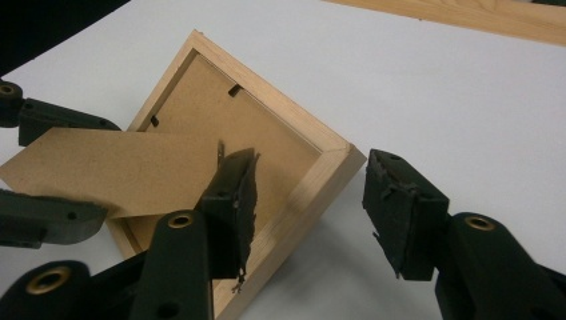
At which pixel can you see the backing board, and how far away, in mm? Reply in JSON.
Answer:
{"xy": [200, 100], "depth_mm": 157}

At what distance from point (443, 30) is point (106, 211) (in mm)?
295

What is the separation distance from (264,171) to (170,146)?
4.8 centimetres

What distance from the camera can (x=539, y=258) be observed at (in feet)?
0.47

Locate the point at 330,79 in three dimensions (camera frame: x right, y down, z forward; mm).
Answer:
(41, -69, 250)

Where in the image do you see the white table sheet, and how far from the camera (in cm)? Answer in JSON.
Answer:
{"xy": [434, 86], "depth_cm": 22.4}

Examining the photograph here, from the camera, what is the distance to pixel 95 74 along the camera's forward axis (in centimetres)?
33.2

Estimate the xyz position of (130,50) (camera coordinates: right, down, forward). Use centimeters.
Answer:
(-18.4, -13.3, 34.8)

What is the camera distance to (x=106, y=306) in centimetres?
5.7

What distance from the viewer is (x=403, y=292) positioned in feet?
0.48

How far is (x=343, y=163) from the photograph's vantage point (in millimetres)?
103

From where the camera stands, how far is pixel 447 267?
0.213 feet

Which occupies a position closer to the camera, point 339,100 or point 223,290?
point 223,290

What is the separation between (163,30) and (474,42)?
0.34 metres

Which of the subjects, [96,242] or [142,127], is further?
[96,242]

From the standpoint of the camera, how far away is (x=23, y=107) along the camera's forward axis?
11.9 centimetres

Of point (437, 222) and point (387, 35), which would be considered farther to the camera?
point (387, 35)

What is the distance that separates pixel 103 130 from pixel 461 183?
0.650 feet

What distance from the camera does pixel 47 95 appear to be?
32.3 centimetres
